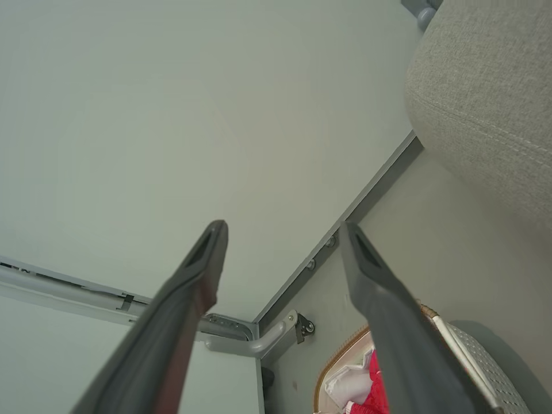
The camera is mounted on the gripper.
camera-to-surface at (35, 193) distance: 0.611 meters
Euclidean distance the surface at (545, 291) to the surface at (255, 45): 0.619 meters
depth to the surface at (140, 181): 0.638 meters
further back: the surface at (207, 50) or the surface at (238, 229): the surface at (238, 229)
